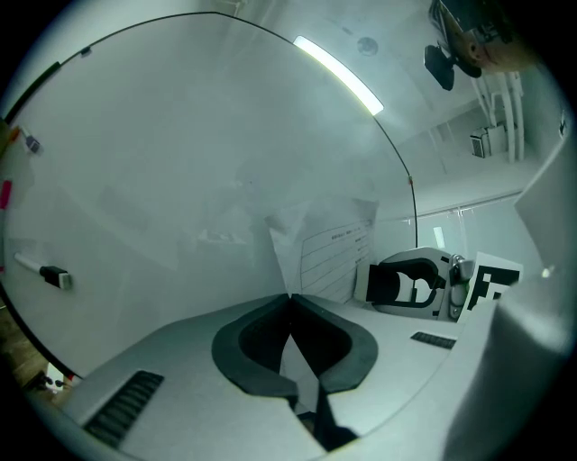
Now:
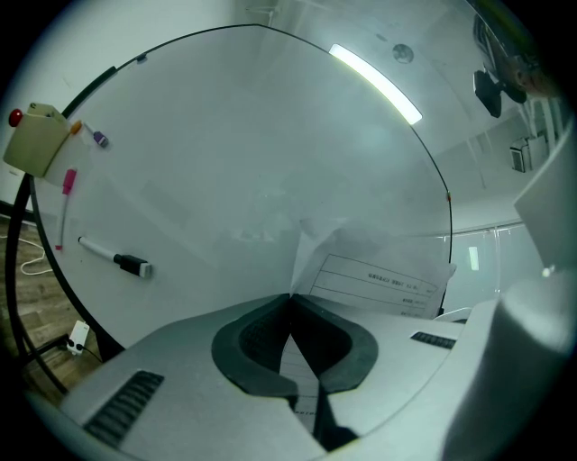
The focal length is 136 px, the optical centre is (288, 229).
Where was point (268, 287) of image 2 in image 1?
[187, 301]
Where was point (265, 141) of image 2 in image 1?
[181, 124]
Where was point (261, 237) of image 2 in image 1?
[169, 239]
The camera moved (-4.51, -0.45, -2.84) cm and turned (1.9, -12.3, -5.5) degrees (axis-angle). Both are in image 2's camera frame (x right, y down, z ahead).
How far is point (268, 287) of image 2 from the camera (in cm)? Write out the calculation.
In image 1: (187, 301)
Lens distortion: too large to triangulate
Estimated depth ≈ 12.7 cm
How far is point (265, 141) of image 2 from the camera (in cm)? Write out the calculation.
In image 1: (181, 124)
Lens distortion: too large to triangulate
Estimated depth ≈ 14.3 cm
